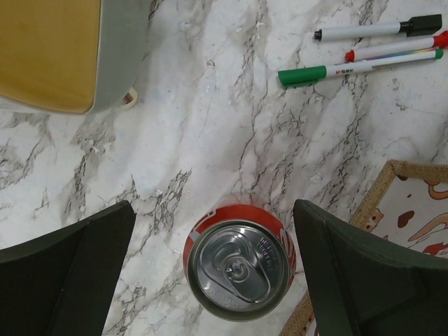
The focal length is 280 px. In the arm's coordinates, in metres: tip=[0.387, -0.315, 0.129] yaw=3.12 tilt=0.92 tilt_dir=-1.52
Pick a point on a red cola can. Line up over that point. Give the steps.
Red cola can: at (240, 251)
Where the gripper would land: (215, 204)
Offset right in the picture ≈ 0.016 m
Offset up in the picture ≈ -0.024 m
Picture right, in the arm's axes = (cos(yaw), sin(yaw)) = (cos(3.12), sin(3.12)) = (-1.000, 0.022)
Picture up, in the arm's axes = (-sin(yaw), cos(yaw)) = (-0.022, -1.000)
Move = offset right · picture right + offset up · picture up = 0.016 · (-1.000, 0.022) + (-0.024) · (-0.022, -1.000) = (-0.015, 0.024) m
Goal = tip + move = (0.387, -0.315) + (-0.015, 0.024) = (0.372, -0.291) m
Distance to move = √((-0.015)² + 0.024²) = 0.028 m
Lined up already (within 0.02 m)? 0.028 ≥ 0.02, so no
